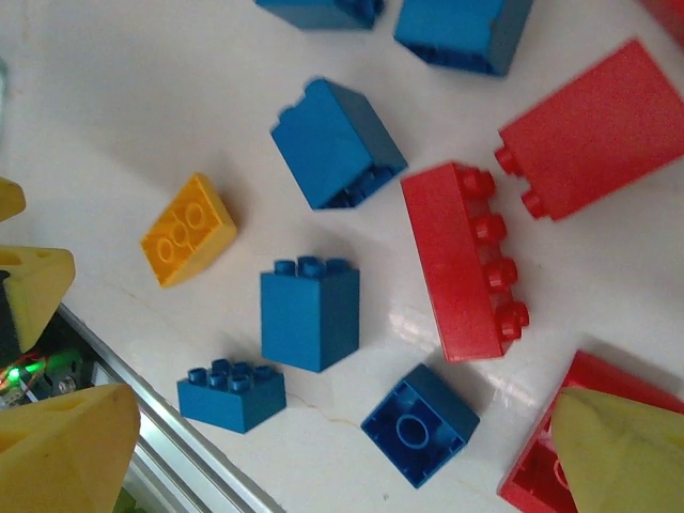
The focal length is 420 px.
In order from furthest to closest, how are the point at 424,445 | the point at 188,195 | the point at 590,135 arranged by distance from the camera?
the point at 188,195 > the point at 424,445 > the point at 590,135

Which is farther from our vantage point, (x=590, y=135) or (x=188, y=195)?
(x=188, y=195)

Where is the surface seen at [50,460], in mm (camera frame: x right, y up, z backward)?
(-48, -34, -69)

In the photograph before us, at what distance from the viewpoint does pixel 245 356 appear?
0.235 m

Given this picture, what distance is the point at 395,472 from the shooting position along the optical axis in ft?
0.625

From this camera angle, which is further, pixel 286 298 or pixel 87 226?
pixel 87 226

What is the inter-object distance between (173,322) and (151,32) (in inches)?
6.97

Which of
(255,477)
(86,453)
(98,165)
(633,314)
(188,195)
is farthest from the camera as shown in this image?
(98,165)

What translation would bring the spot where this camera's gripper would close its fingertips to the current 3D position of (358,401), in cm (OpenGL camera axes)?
(0.7, -3.4, -10.3)

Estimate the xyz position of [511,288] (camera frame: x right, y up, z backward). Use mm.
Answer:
(62, -11, -152)

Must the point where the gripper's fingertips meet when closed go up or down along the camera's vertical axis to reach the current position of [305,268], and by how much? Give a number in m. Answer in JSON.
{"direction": "up", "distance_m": 0.029}

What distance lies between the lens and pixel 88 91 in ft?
0.958

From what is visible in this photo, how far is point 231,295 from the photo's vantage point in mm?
236

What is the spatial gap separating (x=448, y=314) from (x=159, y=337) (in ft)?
0.696

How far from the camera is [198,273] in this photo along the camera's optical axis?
24.1 cm

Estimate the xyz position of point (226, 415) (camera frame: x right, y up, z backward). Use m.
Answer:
(-0.055, -0.077, -0.202)

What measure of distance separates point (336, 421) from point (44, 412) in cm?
14.9

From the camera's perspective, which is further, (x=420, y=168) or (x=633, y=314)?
(x=420, y=168)

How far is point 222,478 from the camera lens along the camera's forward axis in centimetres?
25.8

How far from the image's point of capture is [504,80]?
148mm

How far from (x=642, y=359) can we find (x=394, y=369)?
0.091m

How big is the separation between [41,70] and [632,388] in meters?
0.421

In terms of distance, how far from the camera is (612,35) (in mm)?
130

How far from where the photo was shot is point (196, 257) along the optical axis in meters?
0.220

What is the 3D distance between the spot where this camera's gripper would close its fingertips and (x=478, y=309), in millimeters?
58

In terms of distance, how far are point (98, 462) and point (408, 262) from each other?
0.416ft

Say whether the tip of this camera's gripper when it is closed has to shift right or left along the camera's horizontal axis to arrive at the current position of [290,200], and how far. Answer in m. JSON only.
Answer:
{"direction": "left", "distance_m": 0.026}
